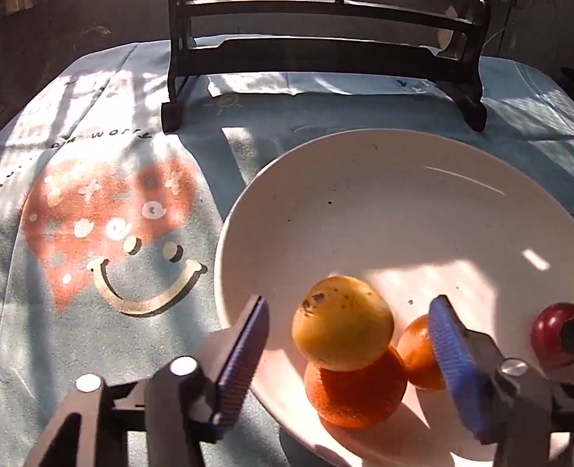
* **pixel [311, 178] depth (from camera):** 0.240 metres
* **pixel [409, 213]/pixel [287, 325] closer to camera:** pixel [287, 325]
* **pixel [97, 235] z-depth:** 0.217 metres
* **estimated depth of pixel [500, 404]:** 0.060 metres
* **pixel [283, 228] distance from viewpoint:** 0.219 metres
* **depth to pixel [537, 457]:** 0.041 metres
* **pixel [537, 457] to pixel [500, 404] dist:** 0.020 metres
